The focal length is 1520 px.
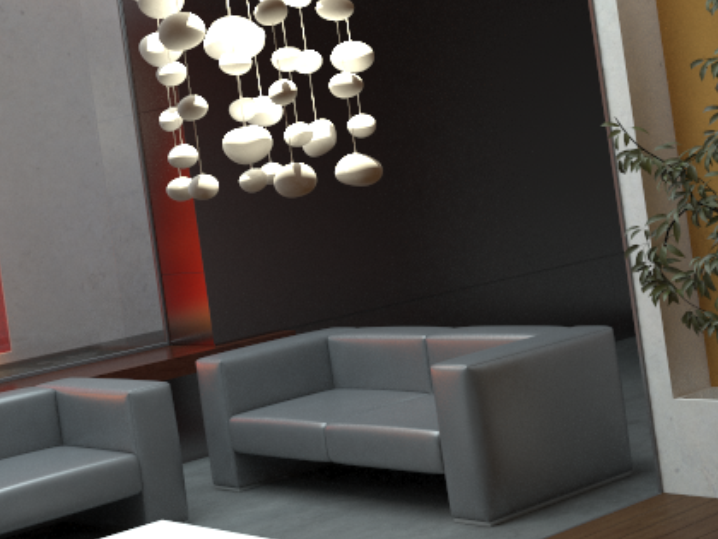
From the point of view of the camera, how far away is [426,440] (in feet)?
20.9

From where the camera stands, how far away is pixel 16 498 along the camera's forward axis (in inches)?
252

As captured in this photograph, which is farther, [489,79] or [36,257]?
[489,79]

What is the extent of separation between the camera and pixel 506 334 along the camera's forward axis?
6.92 metres

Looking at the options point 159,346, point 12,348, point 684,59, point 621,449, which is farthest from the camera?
point 159,346

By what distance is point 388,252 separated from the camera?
374 inches

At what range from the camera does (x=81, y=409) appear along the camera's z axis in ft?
23.4

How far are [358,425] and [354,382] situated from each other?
1.04 metres

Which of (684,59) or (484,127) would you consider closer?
(684,59)

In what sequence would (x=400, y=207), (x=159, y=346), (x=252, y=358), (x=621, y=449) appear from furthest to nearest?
(x=400, y=207) > (x=159, y=346) > (x=252, y=358) > (x=621, y=449)

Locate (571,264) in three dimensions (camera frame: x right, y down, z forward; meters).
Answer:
(1.47, -0.04, 10.59)

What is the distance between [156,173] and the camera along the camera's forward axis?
29.0ft

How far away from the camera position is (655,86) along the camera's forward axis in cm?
624

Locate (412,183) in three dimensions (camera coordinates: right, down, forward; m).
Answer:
(0.34, -0.55, 9.66)

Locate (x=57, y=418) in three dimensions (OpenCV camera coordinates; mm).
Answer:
(-1450, 712, 7303)

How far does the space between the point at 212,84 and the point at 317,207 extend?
1.02 metres

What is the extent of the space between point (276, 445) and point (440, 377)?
124 centimetres

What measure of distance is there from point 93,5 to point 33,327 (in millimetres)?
1904

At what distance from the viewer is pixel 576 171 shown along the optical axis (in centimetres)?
1065

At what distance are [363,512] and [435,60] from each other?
3939mm

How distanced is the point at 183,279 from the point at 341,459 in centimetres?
230

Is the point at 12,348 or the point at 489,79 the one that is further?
the point at 489,79

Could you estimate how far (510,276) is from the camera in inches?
401
